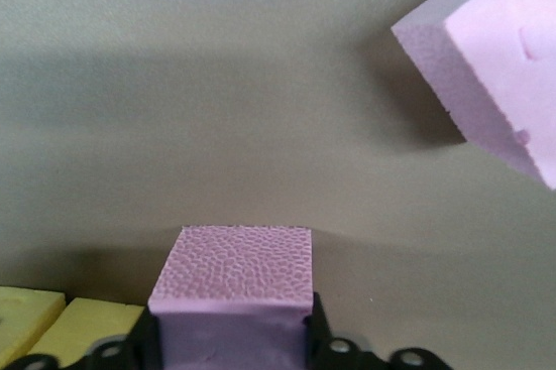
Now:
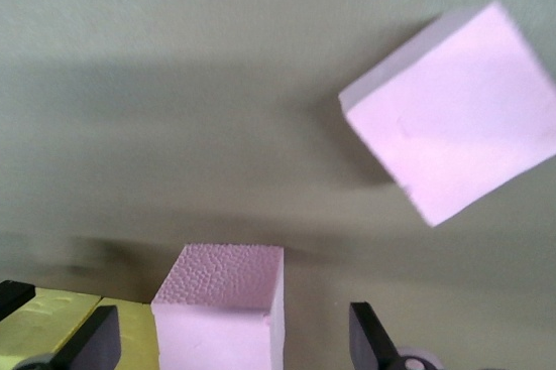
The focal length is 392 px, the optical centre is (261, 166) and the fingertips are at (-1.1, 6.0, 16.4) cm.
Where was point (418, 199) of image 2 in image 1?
[535, 150]
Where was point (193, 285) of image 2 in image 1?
[203, 274]
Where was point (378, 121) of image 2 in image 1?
[491, 32]
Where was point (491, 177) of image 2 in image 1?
out of view
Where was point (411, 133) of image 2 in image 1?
[537, 50]
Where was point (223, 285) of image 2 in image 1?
[242, 274]
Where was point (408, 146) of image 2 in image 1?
[530, 71]
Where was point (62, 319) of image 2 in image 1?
[12, 324]
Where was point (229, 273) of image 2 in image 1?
[248, 259]
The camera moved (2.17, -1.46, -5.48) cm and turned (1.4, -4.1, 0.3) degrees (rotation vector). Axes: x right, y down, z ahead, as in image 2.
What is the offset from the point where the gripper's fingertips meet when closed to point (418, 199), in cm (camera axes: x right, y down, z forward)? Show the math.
Same point in image 1: (535, 150)
Lens distortion: small
Without the rotation = (535, 150) rotated by (-1.4, 4.1, -0.3) degrees = (579, 157)
Parallax in x = 579 - 418 = 161 px
Pixels from centre = 579 - 261 = 318 px
Depth = (focal length * move right - pixels from centre * move ahead) / parallax = (392 * 2.17 - 318 * (-5.48)) / 161 = (850.64 - (-1742.64)) / 161 = 2593.28 / 161 = 16.1 cm
Right of the camera = (x - centre x) * depth / focal length = (418 - 261) * 16.1 / 392 = 6.4 cm
Down from the camera = (y - centre y) * depth / focal length = (199 - 166) * 16.1 / 392 = 1.4 cm
Offset = (right, down, depth) - fingertips = (6.4, 1.4, 16.1) - (-1.1, 6.0, 16.4) = (7.5, -4.6, -0.3) cm
Between the fingers? no
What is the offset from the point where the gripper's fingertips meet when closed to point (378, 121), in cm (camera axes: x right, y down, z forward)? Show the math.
Same point in image 1: (491, 32)
Lens distortion: small
Without the rotation = (491, 32) rotated by (-1.4, 4.1, -0.3) degrees = (528, 35)
Parallax in x = 528 - 378 = 150 px
Pixels from centre = 528 - 261 = 267 px
Depth = (focal length * move right - pixels from centre * move ahead) / parallax = (392 * 2.17 - 267 * (-5.48)) / 150 = (850.64 - (-1463.16)) / 150 = 2313.8 / 150 = 15.4 cm
Right of the camera = (x - centre x) * depth / focal length = (378 - 261) * 15.4 / 392 = 4.6 cm
Down from the camera = (y - centre y) * depth / focal length = (121 - 166) * 15.4 / 392 = -1.8 cm
Offset = (right, down, depth) - fingertips = (4.6, -1.8, 15.4) - (-1.1, 6.0, 16.4) = (5.7, -7.8, -1.0) cm
Between the fingers? no
